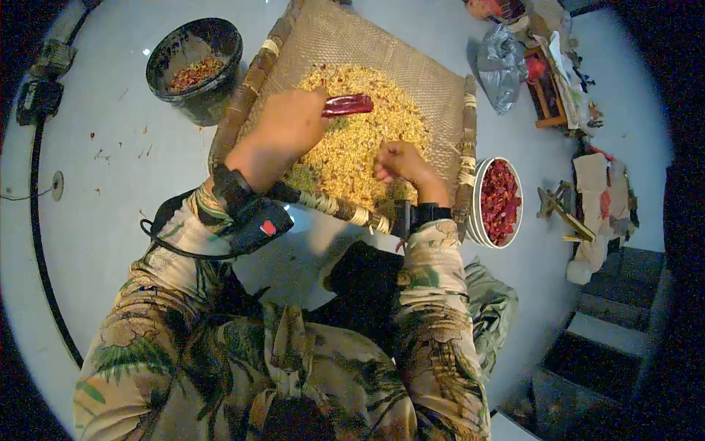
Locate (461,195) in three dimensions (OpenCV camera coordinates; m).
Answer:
(0.298, -0.054, 0.486)

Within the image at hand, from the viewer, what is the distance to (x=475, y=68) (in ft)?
2.906

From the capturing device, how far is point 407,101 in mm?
527

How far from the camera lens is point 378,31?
478 mm

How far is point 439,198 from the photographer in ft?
1.138

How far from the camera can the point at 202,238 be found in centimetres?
20.5

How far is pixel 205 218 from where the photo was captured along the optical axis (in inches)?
8.17

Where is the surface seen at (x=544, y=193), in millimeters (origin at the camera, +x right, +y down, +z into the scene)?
(1602, -194, 1192)

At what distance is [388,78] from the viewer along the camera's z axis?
51.0 cm

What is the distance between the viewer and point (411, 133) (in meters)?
0.511

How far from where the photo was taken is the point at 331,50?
0.453m
